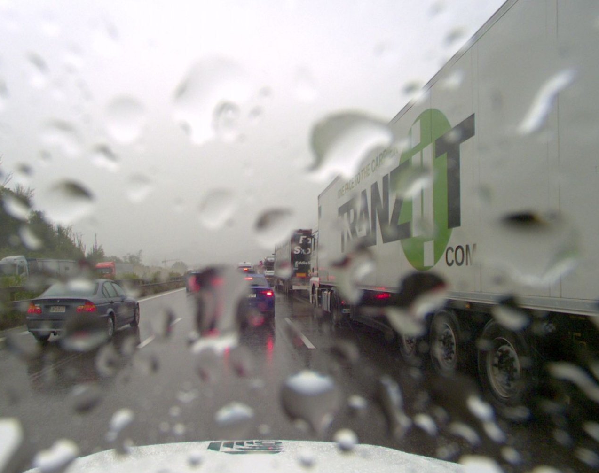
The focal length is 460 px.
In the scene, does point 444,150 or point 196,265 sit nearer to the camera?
point 444,150

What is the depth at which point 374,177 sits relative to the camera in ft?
29.2

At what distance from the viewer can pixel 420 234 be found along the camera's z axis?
6706 millimetres

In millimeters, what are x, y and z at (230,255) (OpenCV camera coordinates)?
(-2161, 590, 13772)

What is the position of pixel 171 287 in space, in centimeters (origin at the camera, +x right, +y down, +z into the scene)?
(-1153, 453, 3941)

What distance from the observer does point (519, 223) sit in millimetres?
4420

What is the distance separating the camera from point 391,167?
313 inches

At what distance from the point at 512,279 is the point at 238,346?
10.2 metres

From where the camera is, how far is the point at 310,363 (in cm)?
2609

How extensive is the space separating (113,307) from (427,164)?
666cm

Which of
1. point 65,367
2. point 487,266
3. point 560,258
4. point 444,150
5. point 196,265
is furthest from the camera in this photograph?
point 196,265

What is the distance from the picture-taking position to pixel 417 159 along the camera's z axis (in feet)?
22.5

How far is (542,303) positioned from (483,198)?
4.54 feet

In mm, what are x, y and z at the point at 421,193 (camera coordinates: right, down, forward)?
(1668, -575, 6762)

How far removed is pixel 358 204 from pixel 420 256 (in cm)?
352

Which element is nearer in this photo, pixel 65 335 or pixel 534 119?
pixel 534 119

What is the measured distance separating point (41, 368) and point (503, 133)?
8894 mm

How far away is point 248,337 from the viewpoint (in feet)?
44.4

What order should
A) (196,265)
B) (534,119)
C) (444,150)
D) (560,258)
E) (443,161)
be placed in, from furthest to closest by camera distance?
1. (196,265)
2. (443,161)
3. (444,150)
4. (534,119)
5. (560,258)

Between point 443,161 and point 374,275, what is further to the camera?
point 374,275

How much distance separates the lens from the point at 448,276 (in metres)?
5.71

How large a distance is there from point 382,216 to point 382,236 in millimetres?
656

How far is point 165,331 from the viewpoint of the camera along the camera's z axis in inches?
442
